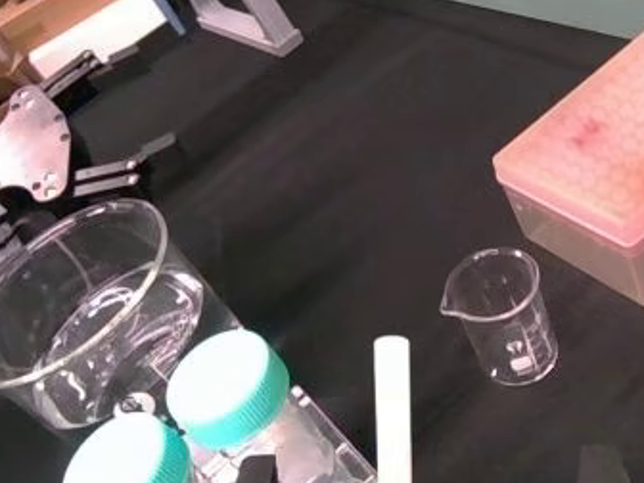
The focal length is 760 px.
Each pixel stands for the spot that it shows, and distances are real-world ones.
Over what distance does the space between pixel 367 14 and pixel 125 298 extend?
1.265ft

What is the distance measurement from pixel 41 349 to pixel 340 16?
420 millimetres

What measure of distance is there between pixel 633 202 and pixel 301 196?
0.780ft

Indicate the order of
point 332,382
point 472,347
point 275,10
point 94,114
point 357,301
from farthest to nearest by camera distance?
point 94,114, point 275,10, point 357,301, point 332,382, point 472,347

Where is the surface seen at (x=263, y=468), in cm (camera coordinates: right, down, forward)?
(-1.3, 5.0, 17.1)

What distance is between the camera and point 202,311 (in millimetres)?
313

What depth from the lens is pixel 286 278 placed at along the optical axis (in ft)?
1.44

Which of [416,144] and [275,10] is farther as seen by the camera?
[275,10]

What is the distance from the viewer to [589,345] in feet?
1.04

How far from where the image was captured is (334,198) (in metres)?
0.47

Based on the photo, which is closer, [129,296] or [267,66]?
[129,296]

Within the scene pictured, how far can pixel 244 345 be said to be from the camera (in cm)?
22.8

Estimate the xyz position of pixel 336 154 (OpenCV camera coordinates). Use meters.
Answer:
(0.010, -0.058, 0.503)

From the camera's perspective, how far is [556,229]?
33.6 cm

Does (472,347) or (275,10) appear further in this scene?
(275,10)

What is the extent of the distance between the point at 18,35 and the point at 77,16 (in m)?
0.13

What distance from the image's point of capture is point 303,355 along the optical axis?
1.282ft

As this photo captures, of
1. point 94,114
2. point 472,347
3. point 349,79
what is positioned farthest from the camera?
point 94,114

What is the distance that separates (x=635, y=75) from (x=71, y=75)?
307 millimetres

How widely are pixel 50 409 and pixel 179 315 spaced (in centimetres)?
5.7

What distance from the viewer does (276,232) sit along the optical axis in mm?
473

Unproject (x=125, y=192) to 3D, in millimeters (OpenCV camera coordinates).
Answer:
(-99, -25, 393)

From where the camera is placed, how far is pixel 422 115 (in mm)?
491
